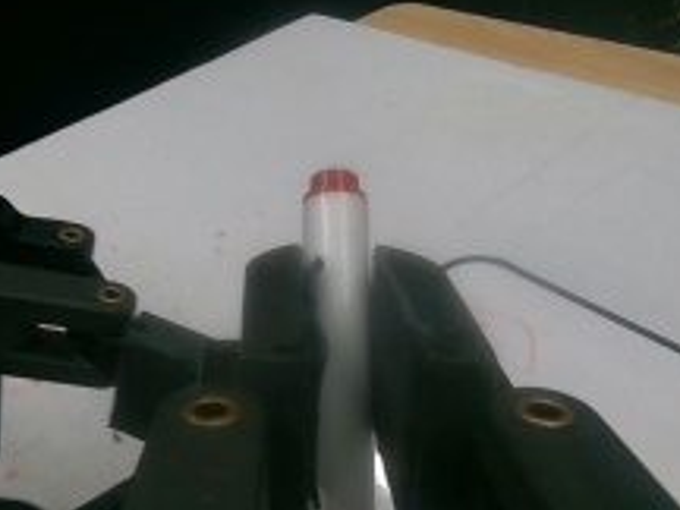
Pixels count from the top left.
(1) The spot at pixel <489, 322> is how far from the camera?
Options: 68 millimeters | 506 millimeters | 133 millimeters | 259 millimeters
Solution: 259 millimeters
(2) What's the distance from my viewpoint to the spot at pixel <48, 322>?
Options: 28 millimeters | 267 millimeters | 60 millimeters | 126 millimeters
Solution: 126 millimeters
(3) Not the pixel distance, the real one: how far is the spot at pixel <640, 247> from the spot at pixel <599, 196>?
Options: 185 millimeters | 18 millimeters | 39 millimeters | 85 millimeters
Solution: 39 millimeters
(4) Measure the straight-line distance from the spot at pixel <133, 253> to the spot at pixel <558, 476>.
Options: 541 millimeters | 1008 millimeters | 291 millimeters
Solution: 291 millimeters
